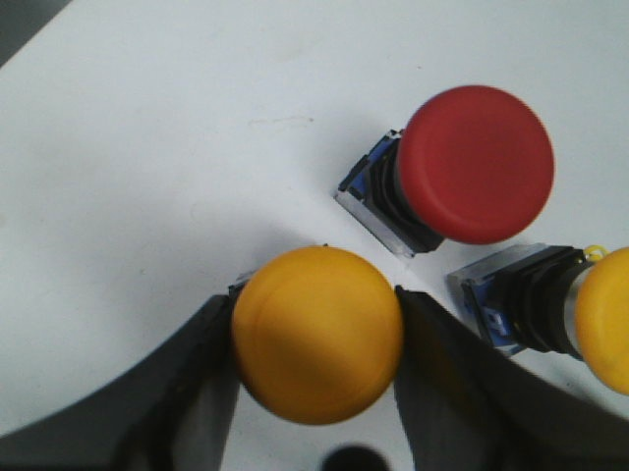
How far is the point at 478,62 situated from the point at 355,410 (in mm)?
155

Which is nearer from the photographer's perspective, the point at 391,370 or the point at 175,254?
the point at 391,370

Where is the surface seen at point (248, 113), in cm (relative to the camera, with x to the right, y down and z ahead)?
(-2.5, -3.8, 18.3)

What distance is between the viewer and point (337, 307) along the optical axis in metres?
0.11

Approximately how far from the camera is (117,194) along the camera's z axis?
172mm

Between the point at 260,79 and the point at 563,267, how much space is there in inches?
4.88

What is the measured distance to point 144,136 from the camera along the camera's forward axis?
0.17 m

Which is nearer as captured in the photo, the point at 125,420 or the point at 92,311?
the point at 125,420

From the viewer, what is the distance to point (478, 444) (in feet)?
0.24

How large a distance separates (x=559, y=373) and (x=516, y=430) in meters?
0.16

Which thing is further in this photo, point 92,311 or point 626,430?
point 92,311

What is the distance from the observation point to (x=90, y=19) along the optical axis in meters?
0.17

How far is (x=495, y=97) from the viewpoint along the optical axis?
0.12m

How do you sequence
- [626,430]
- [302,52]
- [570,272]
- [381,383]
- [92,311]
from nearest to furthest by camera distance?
[626,430] → [381,383] → [570,272] → [92,311] → [302,52]

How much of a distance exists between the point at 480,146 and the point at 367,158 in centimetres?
6.0

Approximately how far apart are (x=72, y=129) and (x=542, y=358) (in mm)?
201

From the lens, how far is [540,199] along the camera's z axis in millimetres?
118

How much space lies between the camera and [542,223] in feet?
0.66

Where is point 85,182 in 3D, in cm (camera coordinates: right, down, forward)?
(-8.1, -1.1, 17.0)

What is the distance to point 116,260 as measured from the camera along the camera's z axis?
0.17 m

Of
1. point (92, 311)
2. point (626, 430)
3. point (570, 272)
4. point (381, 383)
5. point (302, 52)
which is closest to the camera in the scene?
point (626, 430)

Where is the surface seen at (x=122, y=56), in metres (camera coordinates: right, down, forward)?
(-0.070, -0.057, 0.176)

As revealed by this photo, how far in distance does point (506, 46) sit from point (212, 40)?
122 mm
